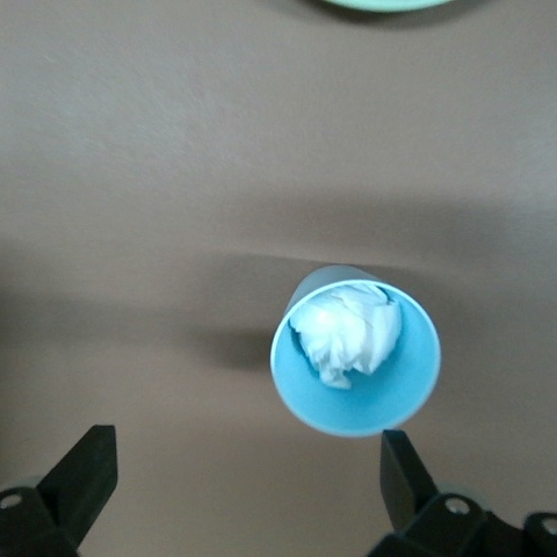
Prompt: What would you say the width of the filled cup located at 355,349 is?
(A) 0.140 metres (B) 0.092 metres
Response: B

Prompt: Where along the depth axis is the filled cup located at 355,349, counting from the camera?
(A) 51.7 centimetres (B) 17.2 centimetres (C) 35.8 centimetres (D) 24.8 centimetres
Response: D

